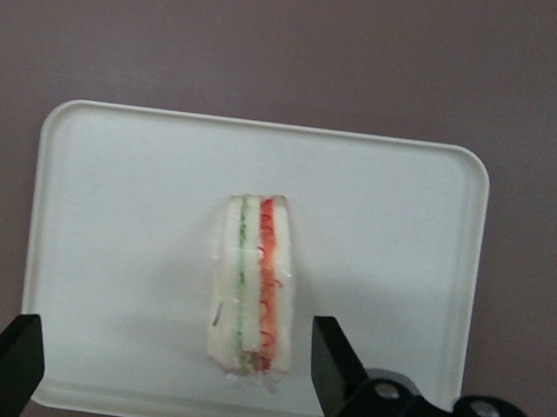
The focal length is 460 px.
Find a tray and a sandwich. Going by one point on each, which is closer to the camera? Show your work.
Tray: at (119, 240), depth ≈ 39.6 cm
Sandwich: at (253, 288), depth ≈ 32.9 cm
Comparison: 32.9 < 39.6
Closer: sandwich
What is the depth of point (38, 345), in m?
0.144
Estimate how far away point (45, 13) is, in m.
0.397
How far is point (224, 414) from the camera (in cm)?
39.5
